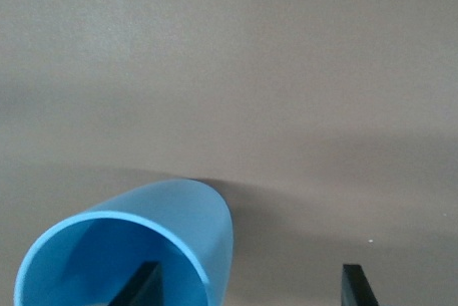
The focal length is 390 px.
Prompt: How far from the camera would you say the blue cup at (173, 222) is (centimetres)?
Response: Around 15.0 centimeters

Prompt: how to center the jaws on the blue cup at (173, 222)? left or right, up or down, how much
Give it in centimetres.
Response: 3.1 centimeters to the left, 2.8 centimeters up

